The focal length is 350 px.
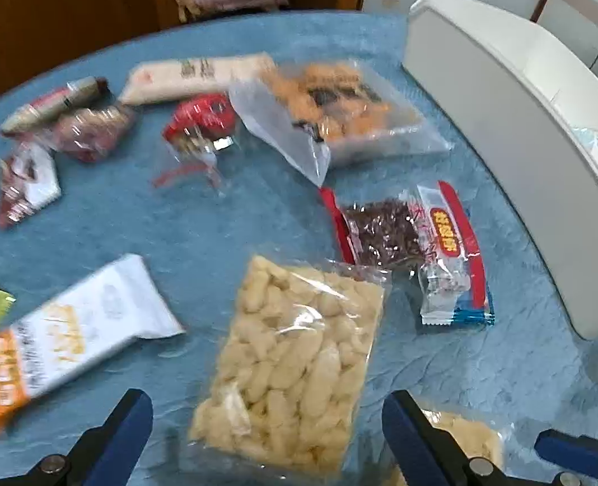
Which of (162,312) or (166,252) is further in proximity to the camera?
(166,252)

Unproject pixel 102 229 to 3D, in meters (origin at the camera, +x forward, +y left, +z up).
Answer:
(0.190, 0.121, 0.013)

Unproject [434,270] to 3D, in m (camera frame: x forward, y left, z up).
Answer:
(0.186, -0.077, -0.013)

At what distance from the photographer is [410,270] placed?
193 mm

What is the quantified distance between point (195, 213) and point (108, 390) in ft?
0.375

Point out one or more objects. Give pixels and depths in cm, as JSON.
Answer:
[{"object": "blue cloth", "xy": [176, 227], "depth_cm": 19.6}, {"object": "red-and-blue pack", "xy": [450, 255], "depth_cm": 18.8}, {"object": "orange-and-white pack", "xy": [69, 339], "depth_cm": 14.0}]

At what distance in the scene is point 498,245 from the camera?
0.222 metres

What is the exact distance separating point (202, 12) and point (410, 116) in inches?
35.29

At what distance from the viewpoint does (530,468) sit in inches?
5.84

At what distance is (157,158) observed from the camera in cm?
22.1

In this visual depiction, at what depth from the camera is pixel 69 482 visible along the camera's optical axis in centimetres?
5.1

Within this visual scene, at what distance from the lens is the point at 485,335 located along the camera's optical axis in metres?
0.187

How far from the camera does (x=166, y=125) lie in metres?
0.231

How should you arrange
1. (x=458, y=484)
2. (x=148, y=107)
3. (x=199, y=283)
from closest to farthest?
(x=458, y=484), (x=199, y=283), (x=148, y=107)

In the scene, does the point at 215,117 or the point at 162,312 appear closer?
the point at 162,312

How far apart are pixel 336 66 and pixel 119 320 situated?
230 millimetres

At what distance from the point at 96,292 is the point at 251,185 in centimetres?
11.4

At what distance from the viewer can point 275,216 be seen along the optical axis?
0.207m
